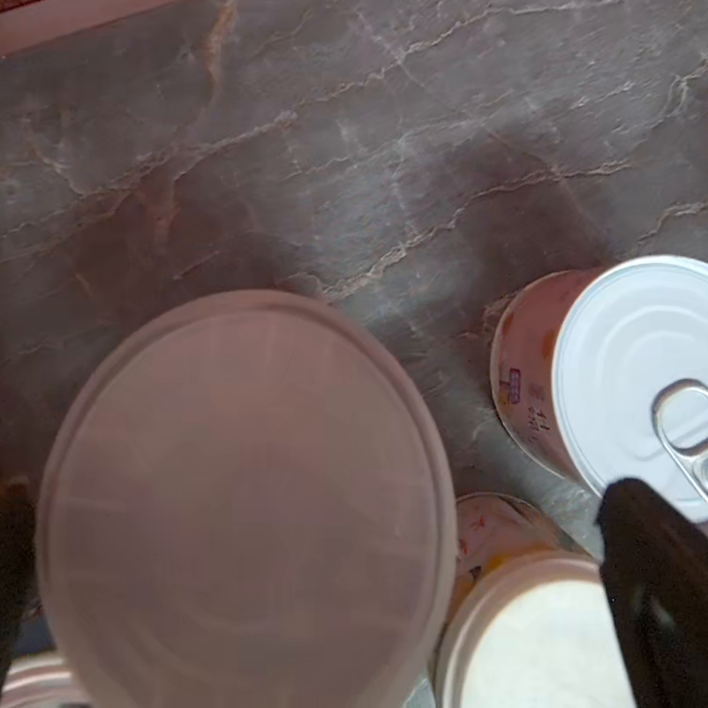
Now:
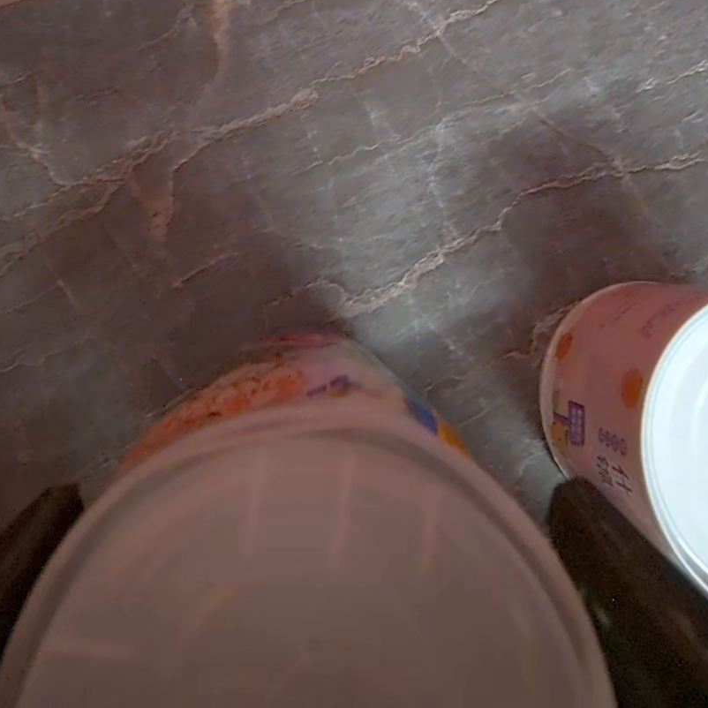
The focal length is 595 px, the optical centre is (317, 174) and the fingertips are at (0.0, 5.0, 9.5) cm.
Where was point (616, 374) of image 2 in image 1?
[540, 336]
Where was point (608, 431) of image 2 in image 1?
[534, 384]
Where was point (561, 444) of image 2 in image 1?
[505, 407]
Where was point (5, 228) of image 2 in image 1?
[32, 231]
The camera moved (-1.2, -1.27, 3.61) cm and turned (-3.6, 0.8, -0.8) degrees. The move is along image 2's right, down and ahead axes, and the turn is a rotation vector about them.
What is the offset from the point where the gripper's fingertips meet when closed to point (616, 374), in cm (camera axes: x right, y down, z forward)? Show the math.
In image 1: (540, 336)
Lens distortion: small
With the camera's turn undone = (540, 336) rotated by (3.6, -0.8, 0.8) degrees = (525, 299)
Parallax in x = 525 - 616 = -91 px
Pixels from centre = 525 - 317 = 208 px
Depth = (focal length · move right - pixels from centre · move ahead) / parallax = (595 · (-1.2) - 208 · 3.61) / (-91) = (-714 - 750.88) / (-91) = -1464.88 / (-91) = 16.1 cm
Right of the camera ≈ 8.2 cm
Down from the camera ≈ 5.0 cm
Offset = (right, down, depth) - fingertips = (8.2, 5.0, 16.1) - (0.0, 5.0, 9.5) = (8.2, 0.0, 6.6) cm
Between the fingers? no
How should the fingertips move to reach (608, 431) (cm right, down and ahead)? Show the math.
In image 1: (534, 384)
Lens distortion: small
With the camera's turn undone = (534, 384) rotated by (3.6, -0.8, 0.8) degrees = (518, 345)
Parallax in x = 518 - 608 = -90 px
Pixels from centre = 518 - 317 = 201 px
Depth = (focal length · move right - pixels from centre · move ahead) / parallax = (595 · (-1.2) - 201 · 3.61) / (-90) = (-714 - 725.61) / (-90) = -1439.61 / (-90) = 16.0 cm
Right of the camera ≈ 7.9 cm
Down from the camera ≈ 6.5 cm
Offset = (right, down, depth) - fingertips = (7.9, 6.5, 16.0) - (0.0, 5.0, 9.5) = (7.9, 1.5, 6.5) cm
Between the fingers? no
